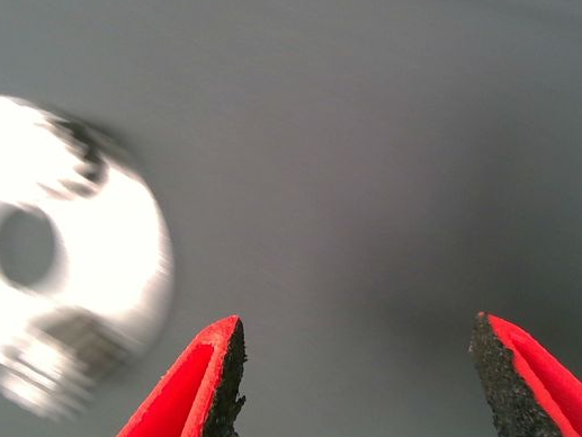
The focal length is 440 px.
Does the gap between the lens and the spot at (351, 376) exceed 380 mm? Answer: No
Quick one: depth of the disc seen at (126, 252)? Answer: Approx. 20.9 cm
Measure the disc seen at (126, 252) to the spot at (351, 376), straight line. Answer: Approx. 12.3 cm
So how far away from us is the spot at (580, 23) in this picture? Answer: Approx. 16.6 cm
